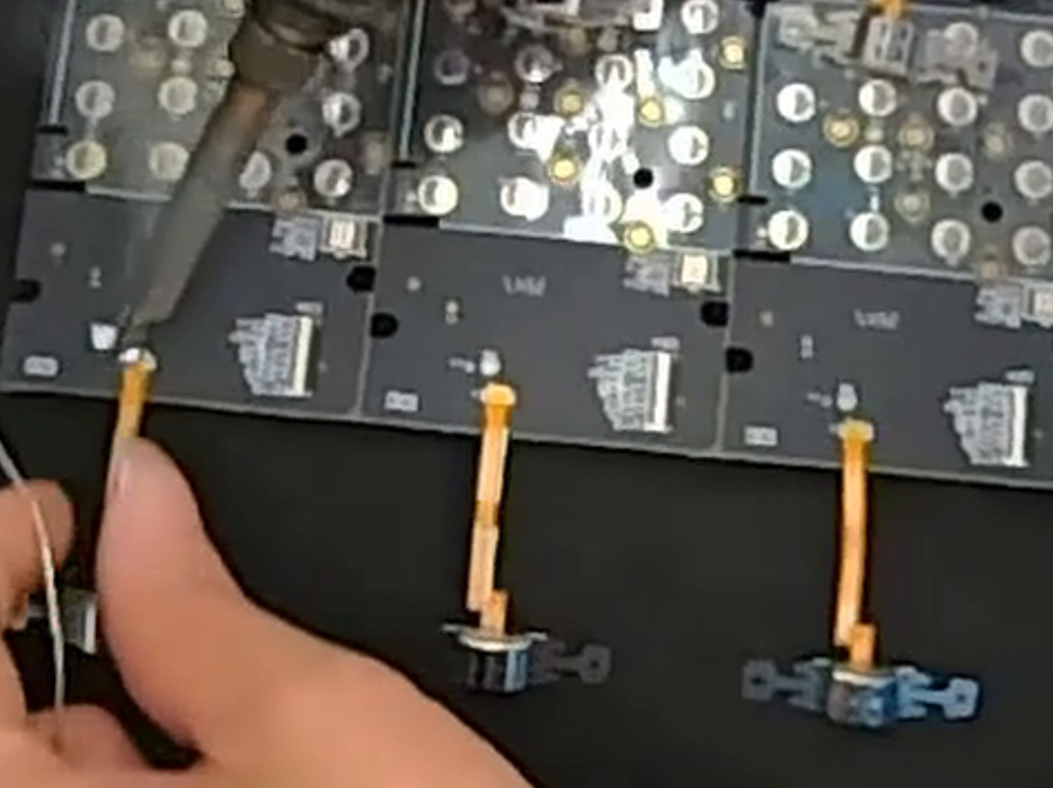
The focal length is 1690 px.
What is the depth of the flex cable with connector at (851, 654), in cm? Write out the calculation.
Edge pixels: (861, 419), (861, 731)
Physical size ≈ 4.8 cm
Size in pixels = 731 - 419 = 312 px
Distance = focal length · physical size / size in pixels = 1690 · 4.8 / 312 = 26.0 cm
